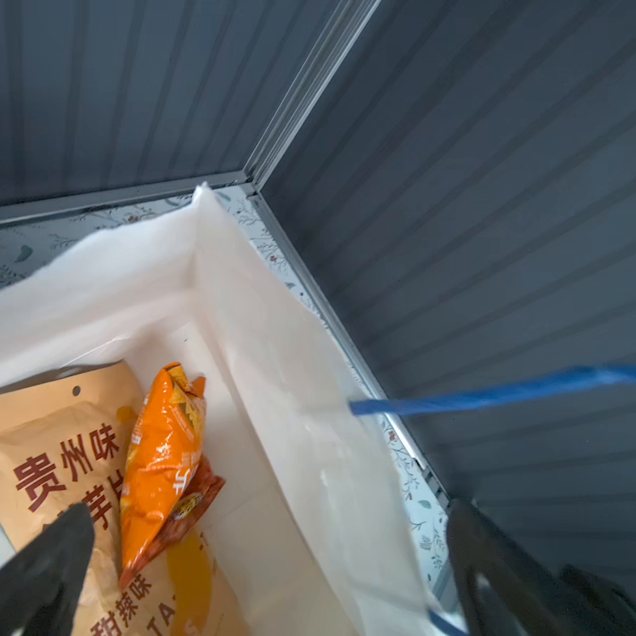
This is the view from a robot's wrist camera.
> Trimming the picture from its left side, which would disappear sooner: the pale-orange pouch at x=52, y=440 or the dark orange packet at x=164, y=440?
The pale-orange pouch.
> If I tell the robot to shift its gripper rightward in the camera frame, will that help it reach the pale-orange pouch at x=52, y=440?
No.
